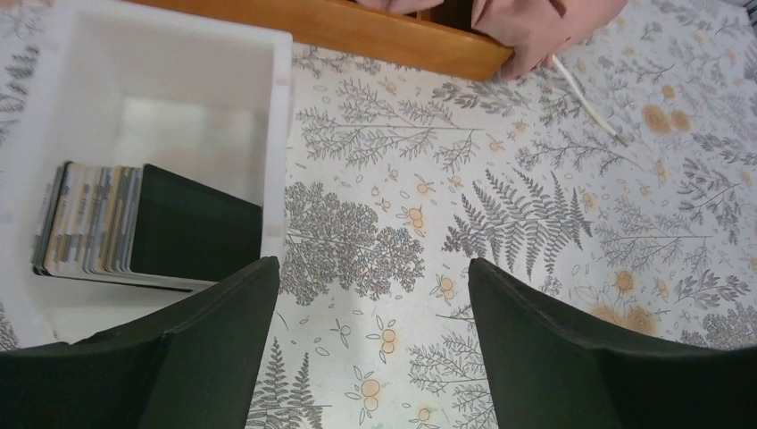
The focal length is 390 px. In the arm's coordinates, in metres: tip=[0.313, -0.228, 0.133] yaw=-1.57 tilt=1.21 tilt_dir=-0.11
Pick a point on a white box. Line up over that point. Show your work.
White box: at (162, 85)
Where the gripper would land: (323, 301)
Gap right in the image: about -0.123 m
Gap up in the image: about 0.140 m
Image right, in the arm's axes = (cos(yaw), sin(yaw)) = (cos(-1.57), sin(-1.57)) = (0.001, -1.000)
Image up, in the arm's axes = (-sin(yaw), cos(yaw)) = (1.000, 0.001)
Move = gap right * image right + gap up * image up = -0.123 * (0.001, -1.000) + 0.140 * (1.000, 0.001) = (0.140, 0.123) m
Target = tip + move = (0.313, -0.228) + (0.140, 0.123) = (0.453, -0.105) m
Length of the move = sqrt(0.140^2 + 0.123^2) = 0.186 m
Lined up already (within 0.02 m)? 0.186 >= 0.02, so no
